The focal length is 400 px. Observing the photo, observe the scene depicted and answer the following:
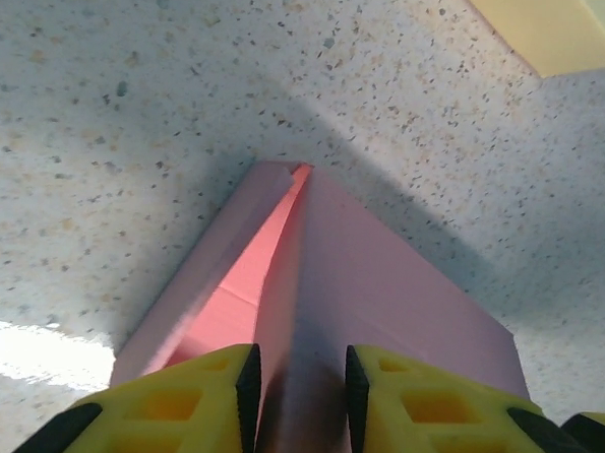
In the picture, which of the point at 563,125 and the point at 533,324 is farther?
the point at 533,324

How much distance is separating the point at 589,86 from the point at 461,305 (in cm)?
16.1

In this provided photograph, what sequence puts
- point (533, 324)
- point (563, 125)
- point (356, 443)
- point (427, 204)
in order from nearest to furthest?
point (356, 443) → point (427, 204) → point (563, 125) → point (533, 324)

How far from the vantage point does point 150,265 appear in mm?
157

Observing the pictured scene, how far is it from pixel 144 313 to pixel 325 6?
147 millimetres

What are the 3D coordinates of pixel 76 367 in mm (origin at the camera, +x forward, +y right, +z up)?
(154, -89, -55)

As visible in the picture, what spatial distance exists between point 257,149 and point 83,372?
11.3 centimetres

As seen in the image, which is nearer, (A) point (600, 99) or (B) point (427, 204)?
(B) point (427, 204)

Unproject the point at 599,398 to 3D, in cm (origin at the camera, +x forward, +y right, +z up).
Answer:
(33.4, 24.8, -14.4)

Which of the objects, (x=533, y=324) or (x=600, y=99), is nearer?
(x=600, y=99)

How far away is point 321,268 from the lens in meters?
0.124

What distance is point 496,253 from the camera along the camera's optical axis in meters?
0.240

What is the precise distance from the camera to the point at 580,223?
0.267 meters

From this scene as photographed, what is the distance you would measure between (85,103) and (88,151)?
17 mm

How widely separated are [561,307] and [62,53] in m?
0.326

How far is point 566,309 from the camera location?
284 mm

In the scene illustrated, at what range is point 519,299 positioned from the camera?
0.259 metres

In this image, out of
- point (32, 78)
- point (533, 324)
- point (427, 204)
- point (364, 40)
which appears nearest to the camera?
point (32, 78)

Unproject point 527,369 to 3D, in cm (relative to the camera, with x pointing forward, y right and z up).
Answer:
(28.1, 15.9, -10.1)

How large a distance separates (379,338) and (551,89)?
7.63 inches

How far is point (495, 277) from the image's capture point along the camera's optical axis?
244 millimetres

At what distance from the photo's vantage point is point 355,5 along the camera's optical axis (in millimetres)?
167

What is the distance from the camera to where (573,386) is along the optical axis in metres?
0.312
